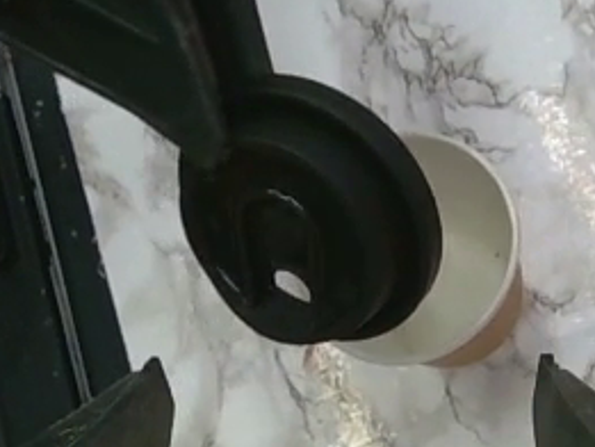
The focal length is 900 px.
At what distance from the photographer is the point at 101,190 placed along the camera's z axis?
1.654 ft

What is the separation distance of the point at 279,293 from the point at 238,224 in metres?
0.025

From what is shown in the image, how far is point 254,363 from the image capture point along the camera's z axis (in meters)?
0.436

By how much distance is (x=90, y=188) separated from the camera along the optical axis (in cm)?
50.8

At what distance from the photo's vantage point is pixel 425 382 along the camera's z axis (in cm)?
40.0

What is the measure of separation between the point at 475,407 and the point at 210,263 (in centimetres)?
15.9

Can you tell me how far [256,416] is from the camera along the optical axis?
1.401 ft

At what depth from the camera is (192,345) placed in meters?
0.452

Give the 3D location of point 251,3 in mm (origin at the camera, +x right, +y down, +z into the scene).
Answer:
(-12, -63, 263)

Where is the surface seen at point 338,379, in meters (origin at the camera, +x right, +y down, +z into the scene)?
(0.020, 0.073, 0.417)

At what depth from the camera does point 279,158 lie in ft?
0.809

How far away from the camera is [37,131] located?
53.5 cm

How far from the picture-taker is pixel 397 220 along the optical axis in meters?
0.251

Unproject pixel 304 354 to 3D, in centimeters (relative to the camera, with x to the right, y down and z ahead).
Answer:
(0.4, 6.3, 42.7)
